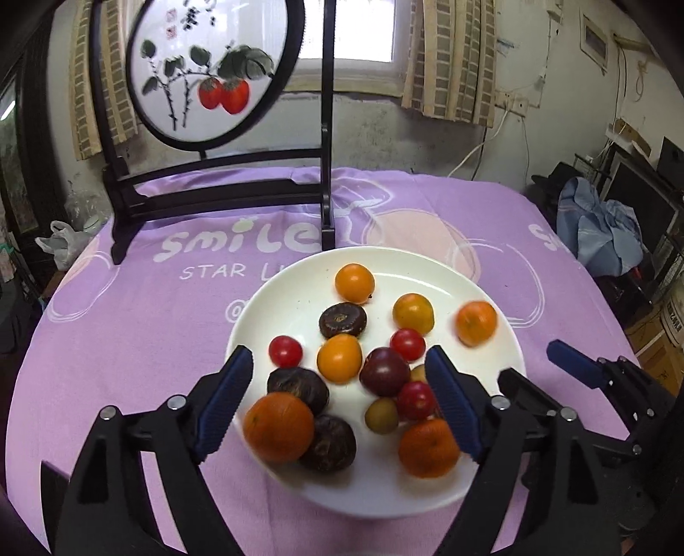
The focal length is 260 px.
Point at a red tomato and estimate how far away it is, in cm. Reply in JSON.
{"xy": [286, 352], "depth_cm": 19.5}
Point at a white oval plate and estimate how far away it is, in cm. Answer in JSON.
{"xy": [288, 306], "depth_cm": 24.9}
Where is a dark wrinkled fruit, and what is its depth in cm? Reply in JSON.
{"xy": [305, 385], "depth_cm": 17.8}
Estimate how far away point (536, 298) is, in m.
0.268
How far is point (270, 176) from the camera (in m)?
0.460
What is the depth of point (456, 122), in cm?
80.2
